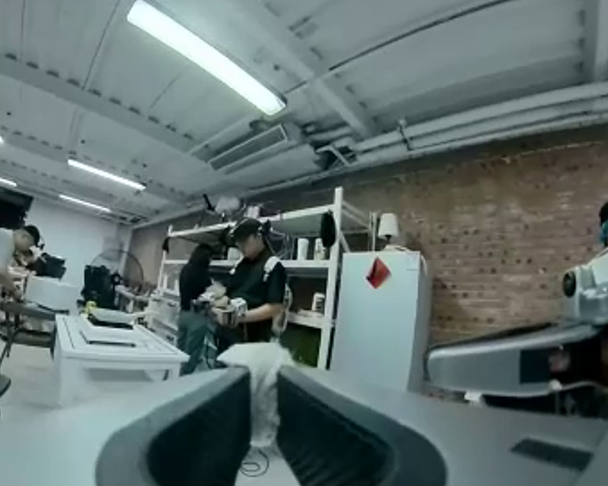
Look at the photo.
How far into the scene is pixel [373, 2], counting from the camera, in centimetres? 134.7 cm
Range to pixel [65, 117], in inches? 94.2 in
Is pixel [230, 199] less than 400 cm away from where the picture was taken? yes
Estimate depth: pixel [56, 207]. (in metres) 3.760 m
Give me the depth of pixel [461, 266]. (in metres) 1.980 m
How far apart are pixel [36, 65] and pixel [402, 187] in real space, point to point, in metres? 3.787 m
